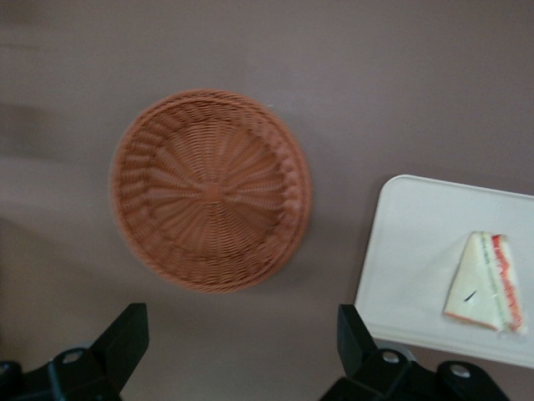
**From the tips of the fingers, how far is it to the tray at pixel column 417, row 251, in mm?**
415 mm

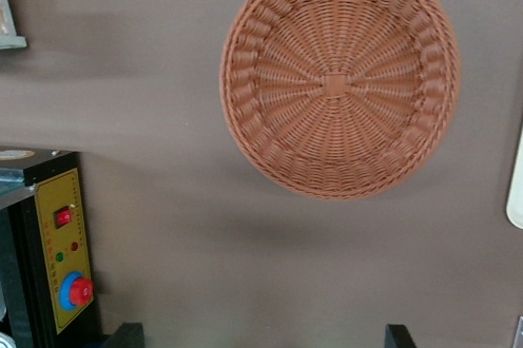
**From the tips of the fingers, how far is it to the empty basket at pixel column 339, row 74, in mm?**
437 mm

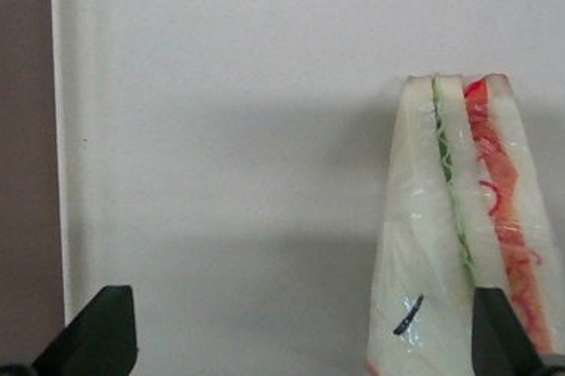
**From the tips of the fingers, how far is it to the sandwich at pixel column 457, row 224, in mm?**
63 mm

